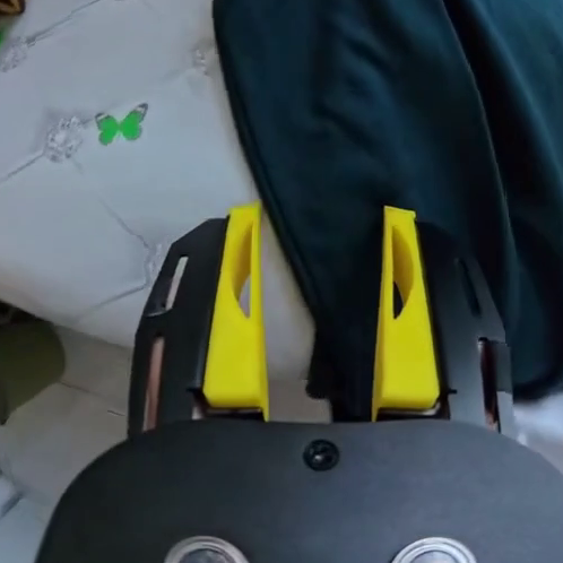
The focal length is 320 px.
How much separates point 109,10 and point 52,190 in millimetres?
151

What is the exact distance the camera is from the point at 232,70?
17.6 centimetres

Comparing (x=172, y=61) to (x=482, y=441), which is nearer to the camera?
(x=482, y=441)

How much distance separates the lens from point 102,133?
0.187m

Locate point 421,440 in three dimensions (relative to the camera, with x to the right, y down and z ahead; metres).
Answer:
(0.025, 0.031, 0.054)

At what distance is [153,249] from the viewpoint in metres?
0.193

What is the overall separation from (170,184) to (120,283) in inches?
2.79

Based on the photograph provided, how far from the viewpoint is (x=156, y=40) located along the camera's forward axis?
18.0 cm

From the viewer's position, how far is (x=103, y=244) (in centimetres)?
19.3

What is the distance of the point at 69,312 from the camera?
0.208 meters

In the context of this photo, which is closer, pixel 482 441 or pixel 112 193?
pixel 482 441

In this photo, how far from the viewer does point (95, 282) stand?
0.647ft

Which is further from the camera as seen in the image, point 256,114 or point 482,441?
point 256,114

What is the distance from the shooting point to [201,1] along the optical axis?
17.6 cm

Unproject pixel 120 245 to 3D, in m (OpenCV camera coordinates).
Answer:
(-0.104, -0.019, 0.193)

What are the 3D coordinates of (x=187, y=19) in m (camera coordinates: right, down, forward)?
(-0.078, -0.186, 0.178)

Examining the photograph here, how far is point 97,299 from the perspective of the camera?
7.89 inches

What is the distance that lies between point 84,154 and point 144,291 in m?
0.102

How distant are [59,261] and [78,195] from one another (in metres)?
0.047

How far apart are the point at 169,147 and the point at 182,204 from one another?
39 mm

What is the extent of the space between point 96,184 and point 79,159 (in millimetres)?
24
